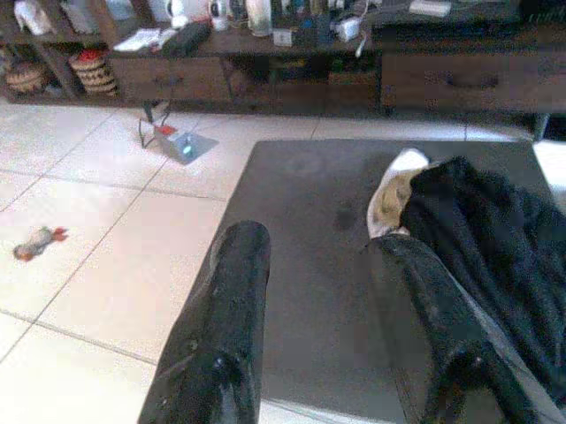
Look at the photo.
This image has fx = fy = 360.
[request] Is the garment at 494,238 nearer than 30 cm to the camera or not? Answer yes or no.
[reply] No
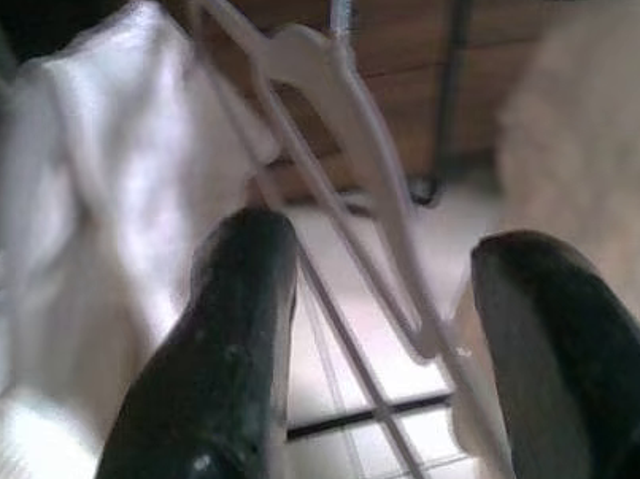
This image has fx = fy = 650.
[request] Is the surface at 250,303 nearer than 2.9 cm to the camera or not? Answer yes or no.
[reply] No
